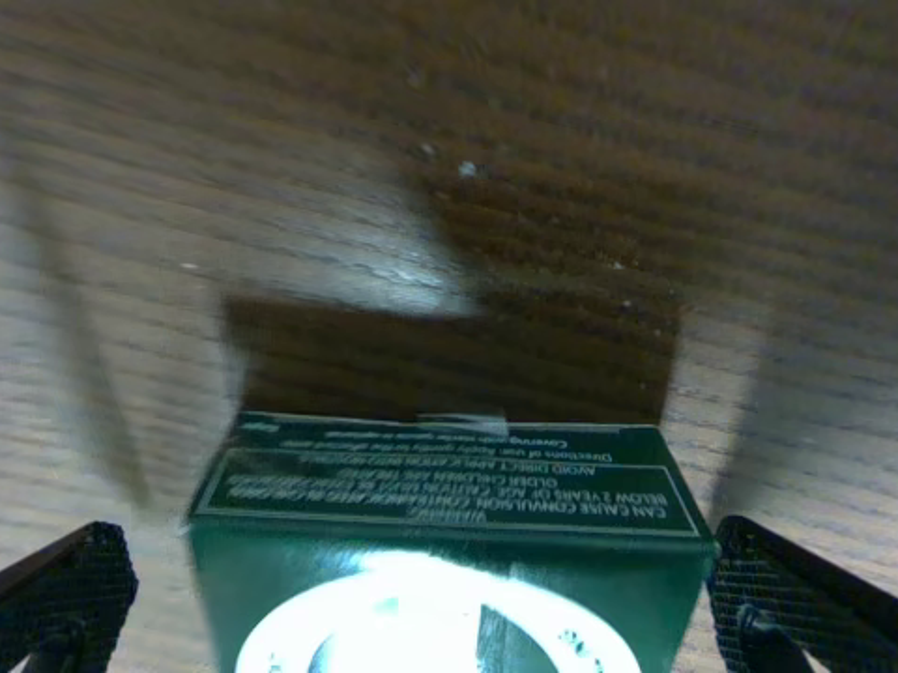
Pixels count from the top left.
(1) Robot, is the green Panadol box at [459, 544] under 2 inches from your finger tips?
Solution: Yes
